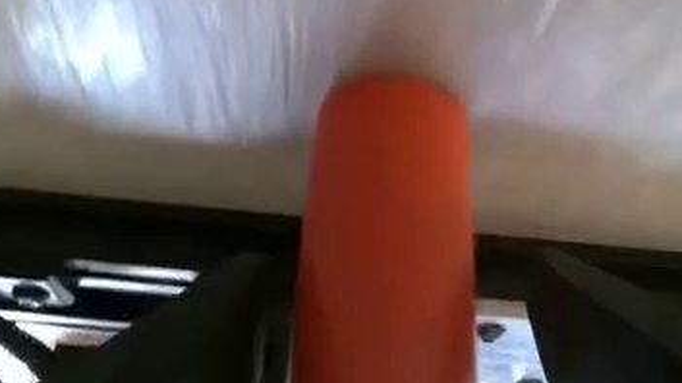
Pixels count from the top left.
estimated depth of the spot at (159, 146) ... 13.6cm.
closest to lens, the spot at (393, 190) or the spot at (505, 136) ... The spot at (393, 190).
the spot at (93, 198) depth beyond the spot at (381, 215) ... 5.9cm.
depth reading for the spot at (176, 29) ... 10.5cm.
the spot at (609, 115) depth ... 11.5cm.
